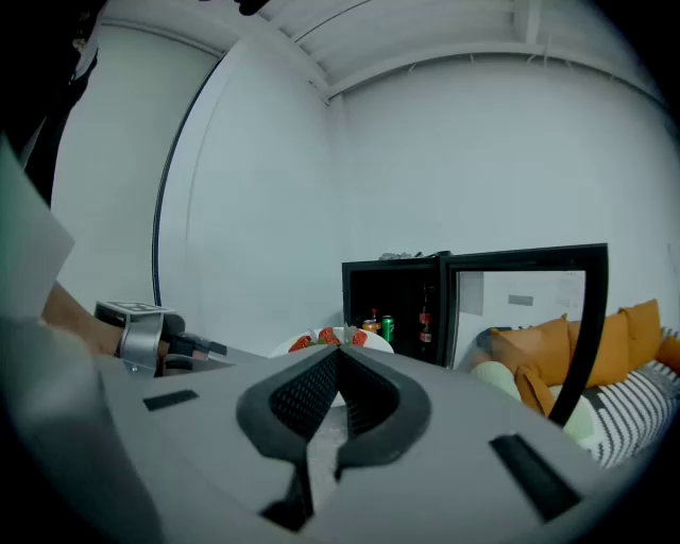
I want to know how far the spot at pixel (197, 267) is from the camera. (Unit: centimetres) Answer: 45.2 cm
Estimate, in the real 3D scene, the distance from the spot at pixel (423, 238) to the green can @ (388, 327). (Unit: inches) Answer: 20.0 in
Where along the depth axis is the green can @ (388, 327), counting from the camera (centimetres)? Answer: 69.4 cm
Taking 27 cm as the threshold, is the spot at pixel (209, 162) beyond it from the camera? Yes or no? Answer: yes
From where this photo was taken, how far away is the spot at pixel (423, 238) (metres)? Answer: 0.810 m
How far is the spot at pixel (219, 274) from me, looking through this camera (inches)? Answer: 20.3 in
